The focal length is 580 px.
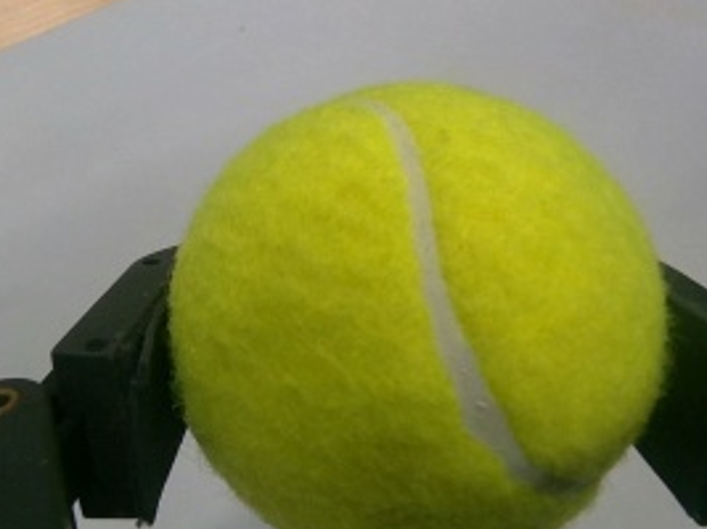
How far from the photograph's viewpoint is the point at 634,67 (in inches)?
14.15

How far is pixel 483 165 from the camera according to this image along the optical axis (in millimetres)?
65

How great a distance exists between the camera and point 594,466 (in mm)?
66

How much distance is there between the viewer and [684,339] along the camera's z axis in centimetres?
8.2

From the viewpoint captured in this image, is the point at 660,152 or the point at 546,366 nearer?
the point at 546,366

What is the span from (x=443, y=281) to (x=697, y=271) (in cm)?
29.2

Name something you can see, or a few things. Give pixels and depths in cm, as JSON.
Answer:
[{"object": "tennis ball", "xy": [422, 318], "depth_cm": 6.0}]

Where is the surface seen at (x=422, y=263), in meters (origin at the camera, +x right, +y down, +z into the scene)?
(0.007, 0.000, 0.061)

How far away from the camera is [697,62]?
0.373 metres

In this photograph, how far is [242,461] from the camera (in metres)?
0.068

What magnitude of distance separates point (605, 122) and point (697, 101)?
71 mm

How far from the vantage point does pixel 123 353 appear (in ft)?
0.234

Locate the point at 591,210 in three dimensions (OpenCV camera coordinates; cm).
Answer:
(2.8, -0.6, 6.9)

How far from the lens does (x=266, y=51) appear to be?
310 mm

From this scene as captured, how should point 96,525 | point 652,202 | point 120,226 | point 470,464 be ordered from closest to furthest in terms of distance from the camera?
1. point 470,464
2. point 96,525
3. point 120,226
4. point 652,202

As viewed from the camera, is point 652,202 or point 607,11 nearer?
point 652,202

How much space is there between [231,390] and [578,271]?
42 millimetres

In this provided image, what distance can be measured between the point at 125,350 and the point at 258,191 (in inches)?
1.04
